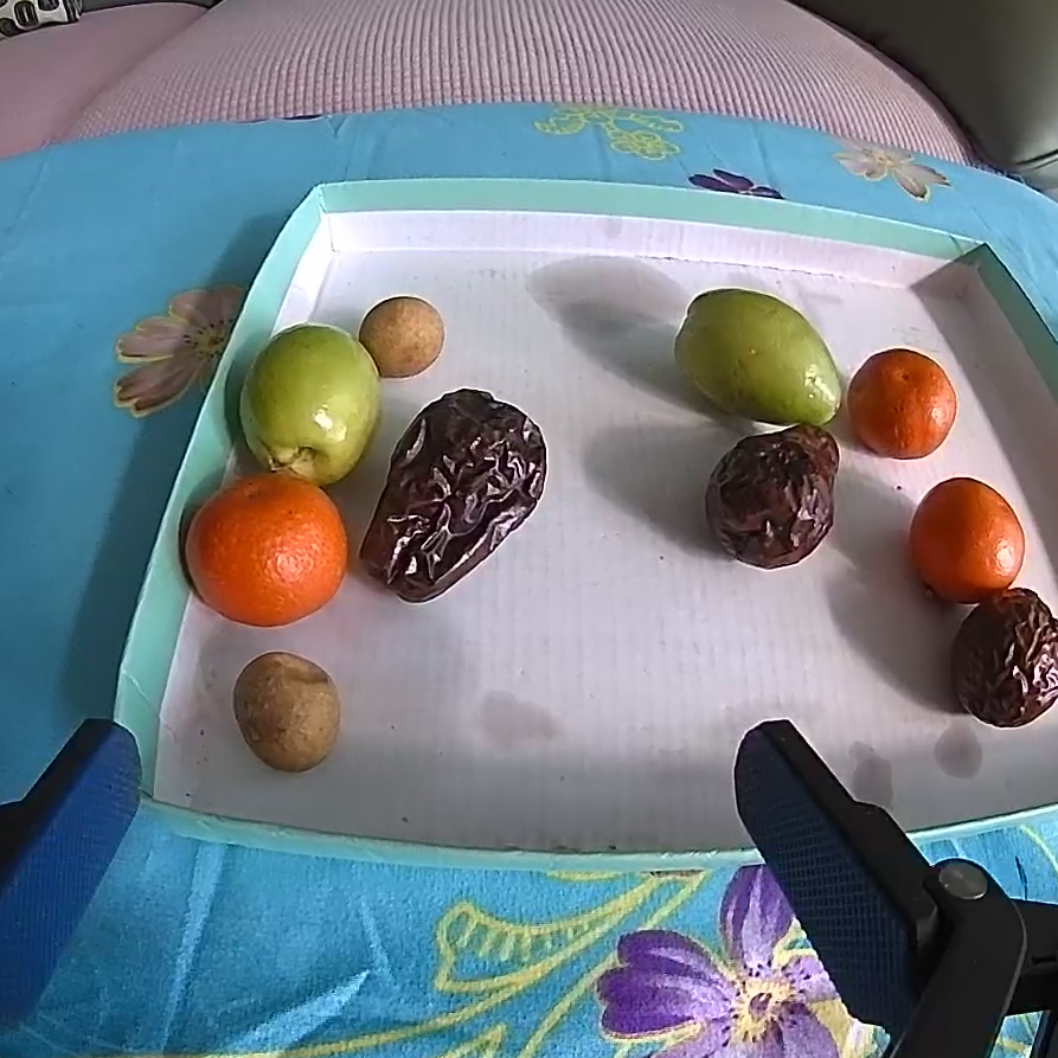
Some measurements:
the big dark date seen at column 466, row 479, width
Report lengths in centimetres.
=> About 3.4 cm across.
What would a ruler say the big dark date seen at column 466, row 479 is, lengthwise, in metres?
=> It's 0.054 m long.
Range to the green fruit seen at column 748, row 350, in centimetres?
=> 19.0 cm, roughly.
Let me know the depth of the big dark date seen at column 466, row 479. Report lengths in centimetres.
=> About 17.4 cm from the camera.
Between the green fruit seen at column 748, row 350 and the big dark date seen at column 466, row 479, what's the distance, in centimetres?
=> They're about 9.2 cm apart.
